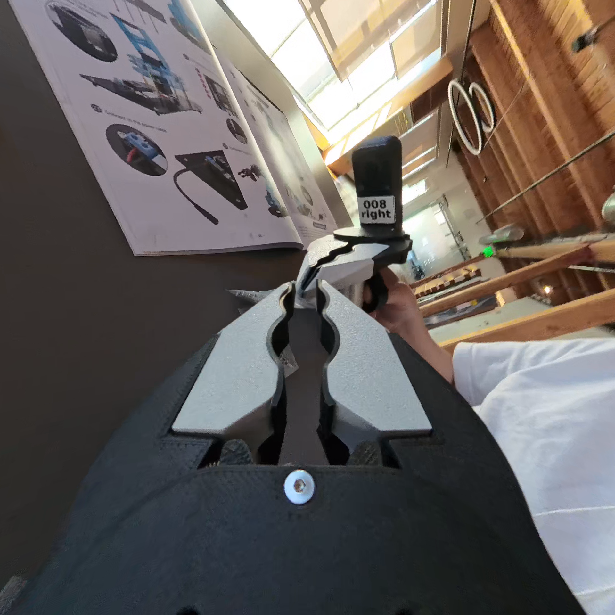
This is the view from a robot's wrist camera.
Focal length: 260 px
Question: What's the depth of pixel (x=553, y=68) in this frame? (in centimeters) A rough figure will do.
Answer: Along the camera's viewing axis, pixel (x=553, y=68) is 330 cm out.

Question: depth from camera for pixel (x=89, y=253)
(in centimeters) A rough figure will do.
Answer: Looking through the camera, pixel (x=89, y=253) is about 12 cm away.

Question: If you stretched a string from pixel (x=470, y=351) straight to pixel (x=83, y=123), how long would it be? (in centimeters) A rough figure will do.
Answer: In the real scene, pixel (x=470, y=351) and pixel (x=83, y=123) are separated by 48 cm, point to point.

